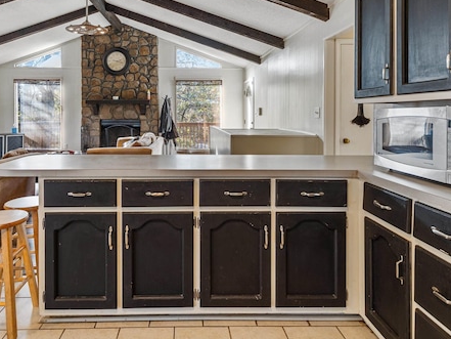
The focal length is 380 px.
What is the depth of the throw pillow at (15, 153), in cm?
441.0
